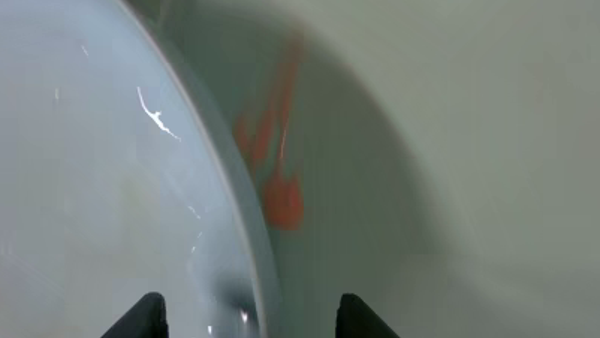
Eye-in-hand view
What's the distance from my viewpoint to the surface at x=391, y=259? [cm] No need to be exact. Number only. 12
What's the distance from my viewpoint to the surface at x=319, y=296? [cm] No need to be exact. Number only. 13
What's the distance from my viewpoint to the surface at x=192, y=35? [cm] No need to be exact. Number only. 12
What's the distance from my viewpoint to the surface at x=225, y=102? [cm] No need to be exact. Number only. 13
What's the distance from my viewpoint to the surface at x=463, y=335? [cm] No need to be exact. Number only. 12
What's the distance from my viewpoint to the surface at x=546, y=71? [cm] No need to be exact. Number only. 11
